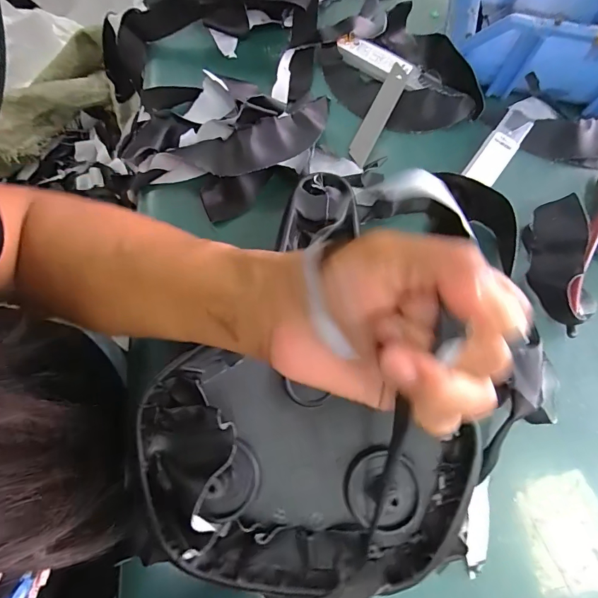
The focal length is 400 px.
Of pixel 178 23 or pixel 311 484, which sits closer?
pixel 311 484

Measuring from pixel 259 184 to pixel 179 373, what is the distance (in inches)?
6.62

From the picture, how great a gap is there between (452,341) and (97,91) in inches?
32.20

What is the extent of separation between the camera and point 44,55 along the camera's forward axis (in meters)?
0.844

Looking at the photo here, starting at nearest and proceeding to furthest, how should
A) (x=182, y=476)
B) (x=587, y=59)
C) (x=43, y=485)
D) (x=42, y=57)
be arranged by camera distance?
(x=43, y=485) < (x=182, y=476) < (x=587, y=59) < (x=42, y=57)

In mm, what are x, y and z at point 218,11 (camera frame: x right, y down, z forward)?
(-73, -263, 342)

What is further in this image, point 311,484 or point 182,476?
point 311,484

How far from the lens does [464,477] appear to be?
0.220 m

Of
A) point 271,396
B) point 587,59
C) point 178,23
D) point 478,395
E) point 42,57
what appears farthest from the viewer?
point 42,57

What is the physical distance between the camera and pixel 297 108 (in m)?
0.325

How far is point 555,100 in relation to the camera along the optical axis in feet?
1.101

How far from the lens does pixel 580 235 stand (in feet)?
0.927

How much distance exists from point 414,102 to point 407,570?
1.106 feet

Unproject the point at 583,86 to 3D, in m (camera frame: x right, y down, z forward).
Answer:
(0.248, -0.185, 0.318)

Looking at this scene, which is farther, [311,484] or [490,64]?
[490,64]

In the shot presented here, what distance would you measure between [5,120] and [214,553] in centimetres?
87.2

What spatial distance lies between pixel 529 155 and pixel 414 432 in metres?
0.257

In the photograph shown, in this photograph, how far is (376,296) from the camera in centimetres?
15.2

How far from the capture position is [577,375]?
0.948ft

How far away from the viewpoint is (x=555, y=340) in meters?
0.293

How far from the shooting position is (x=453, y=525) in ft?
0.718

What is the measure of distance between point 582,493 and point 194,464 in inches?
9.95

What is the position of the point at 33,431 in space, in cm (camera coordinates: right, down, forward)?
(-11.0, 5.4, 18.0)
